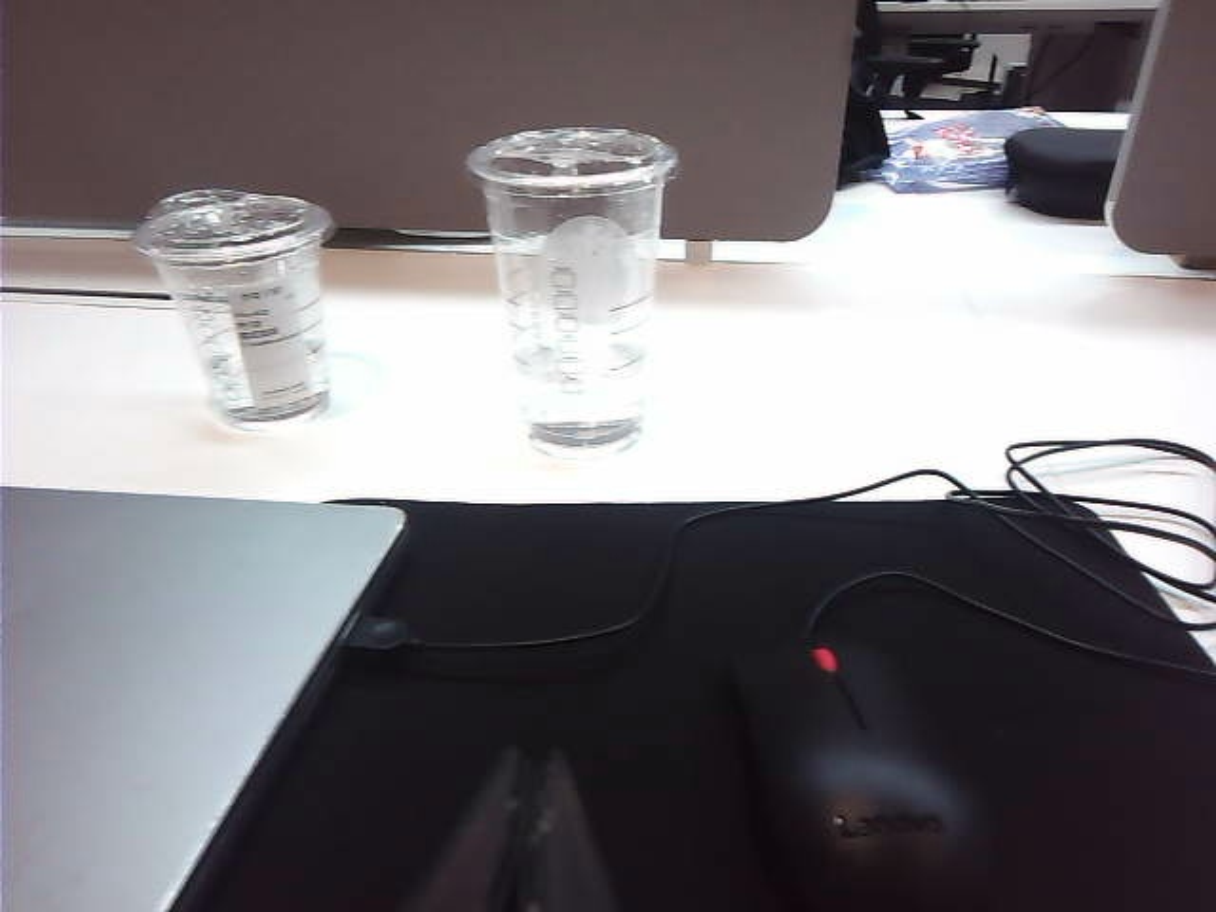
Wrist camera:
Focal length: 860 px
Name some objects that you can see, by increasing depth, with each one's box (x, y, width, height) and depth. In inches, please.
- black computer mouse: [735, 642, 255, 270]; 9.0 in
- black mouse pad: [207, 502, 1009, 410]; 10.7 in
- silver laptop: [0, 488, 405, 424]; 11.6 in
- clear plastic cup: [467, 127, 209, 329]; 14.7 in
- black cable: [395, 439, 821, 237]; 16.0 in
- clear plastic cup: [135, 190, 197, 238]; 16.7 in
- clear plastic bag: [880, 108, 182, 84]; 36.0 in

